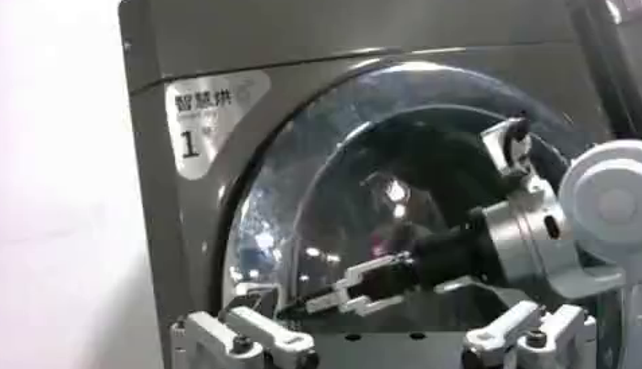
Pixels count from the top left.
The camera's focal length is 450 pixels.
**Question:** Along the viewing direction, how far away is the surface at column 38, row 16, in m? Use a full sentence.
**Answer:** The surface at column 38, row 16 has a depth from the camera of 1.354 metres.

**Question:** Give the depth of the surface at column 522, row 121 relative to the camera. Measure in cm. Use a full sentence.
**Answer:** From where the picture was taken, the surface at column 522, row 121 is about 33.5 centimetres away.

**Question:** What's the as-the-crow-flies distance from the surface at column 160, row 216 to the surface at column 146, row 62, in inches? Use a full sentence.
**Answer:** A string stretched from the surface at column 160, row 216 to the surface at column 146, row 62 would measure 7.5 inches.

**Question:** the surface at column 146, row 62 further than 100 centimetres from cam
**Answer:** Nope.

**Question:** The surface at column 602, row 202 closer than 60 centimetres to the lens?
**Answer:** Yep.

